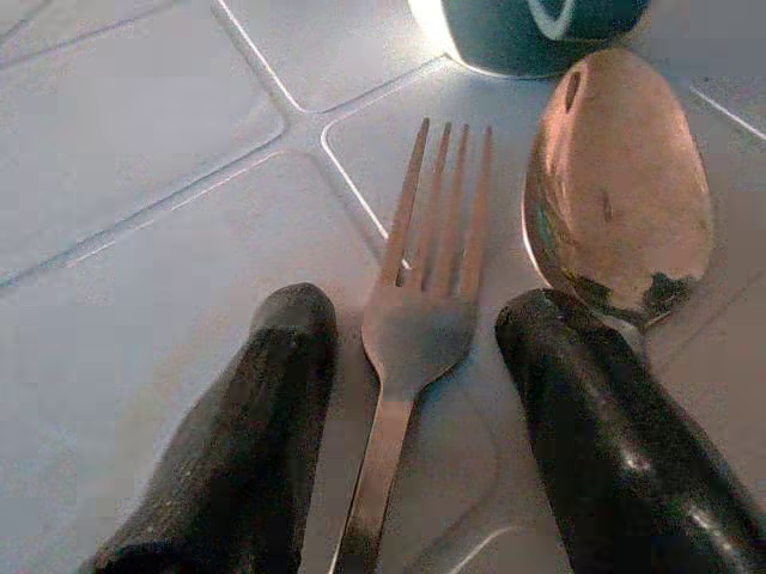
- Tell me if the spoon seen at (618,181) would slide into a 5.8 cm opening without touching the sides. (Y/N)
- Y
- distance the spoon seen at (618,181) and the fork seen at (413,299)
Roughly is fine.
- 5 cm
